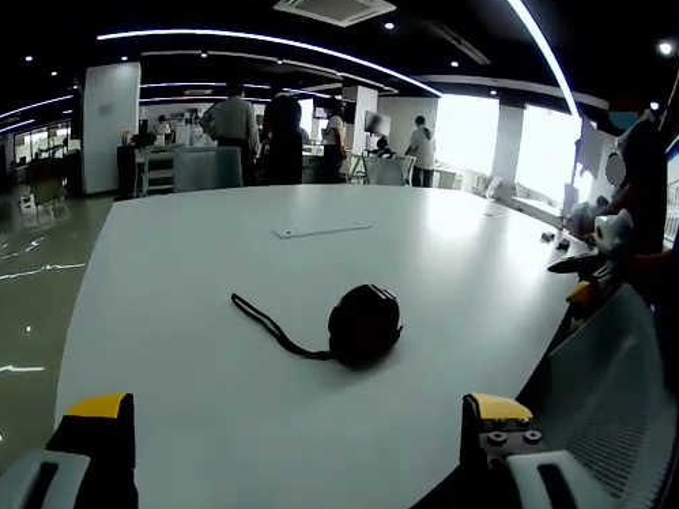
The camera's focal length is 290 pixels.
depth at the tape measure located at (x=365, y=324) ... 319 millimetres
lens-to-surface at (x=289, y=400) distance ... 267 millimetres
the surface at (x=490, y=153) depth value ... 5341 millimetres
